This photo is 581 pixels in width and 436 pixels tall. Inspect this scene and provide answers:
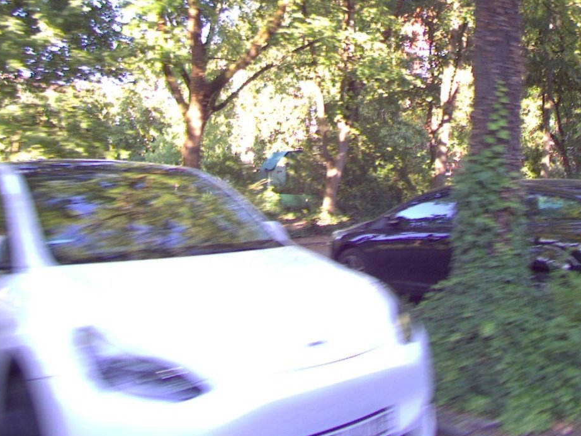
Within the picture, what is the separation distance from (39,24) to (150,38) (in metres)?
2.10

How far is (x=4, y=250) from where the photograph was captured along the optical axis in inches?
128

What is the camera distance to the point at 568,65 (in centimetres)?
2041

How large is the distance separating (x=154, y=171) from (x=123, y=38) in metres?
11.7

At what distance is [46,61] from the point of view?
1396 centimetres

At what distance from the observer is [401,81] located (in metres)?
15.3

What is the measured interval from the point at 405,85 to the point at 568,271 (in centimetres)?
1020

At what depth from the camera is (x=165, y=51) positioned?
1264cm

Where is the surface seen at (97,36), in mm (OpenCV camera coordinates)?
(-4624, -4186, 14774)

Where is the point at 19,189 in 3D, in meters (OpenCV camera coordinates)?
(-1.49, -0.16, 3.45)

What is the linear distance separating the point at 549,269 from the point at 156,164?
384 cm

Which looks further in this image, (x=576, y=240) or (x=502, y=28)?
(x=576, y=240)

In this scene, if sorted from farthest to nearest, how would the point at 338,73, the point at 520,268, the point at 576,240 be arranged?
1. the point at 338,73
2. the point at 520,268
3. the point at 576,240

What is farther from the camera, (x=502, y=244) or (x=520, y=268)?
(x=520, y=268)

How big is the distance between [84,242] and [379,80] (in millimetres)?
13147

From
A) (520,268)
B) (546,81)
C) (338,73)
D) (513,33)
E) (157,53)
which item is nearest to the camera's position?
(513,33)

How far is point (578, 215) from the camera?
19.0ft

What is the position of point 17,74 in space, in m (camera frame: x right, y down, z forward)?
(-5.36, -2.72, 12.18)

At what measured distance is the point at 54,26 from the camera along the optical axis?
11453 mm

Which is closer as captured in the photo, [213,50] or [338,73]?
[338,73]

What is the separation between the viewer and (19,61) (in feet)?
39.1

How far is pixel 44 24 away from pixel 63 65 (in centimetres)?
86

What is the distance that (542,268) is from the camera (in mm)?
5916
